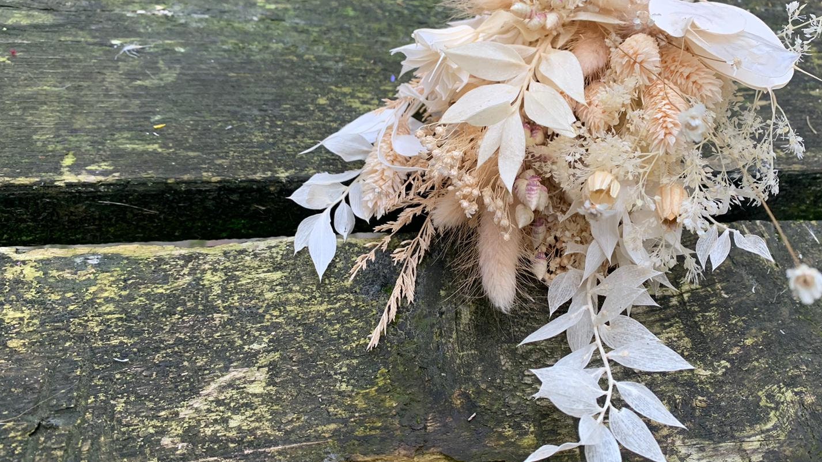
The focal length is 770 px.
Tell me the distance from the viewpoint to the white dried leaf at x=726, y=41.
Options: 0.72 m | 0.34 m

0.34 m

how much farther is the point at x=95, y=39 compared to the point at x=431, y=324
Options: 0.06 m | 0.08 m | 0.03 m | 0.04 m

0.08 m

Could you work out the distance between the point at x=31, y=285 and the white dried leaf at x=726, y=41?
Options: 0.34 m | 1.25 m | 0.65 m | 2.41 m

0.34 m

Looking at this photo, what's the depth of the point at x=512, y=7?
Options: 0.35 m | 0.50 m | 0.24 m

0.35 m

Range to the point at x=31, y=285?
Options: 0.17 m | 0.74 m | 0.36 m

0.36 m

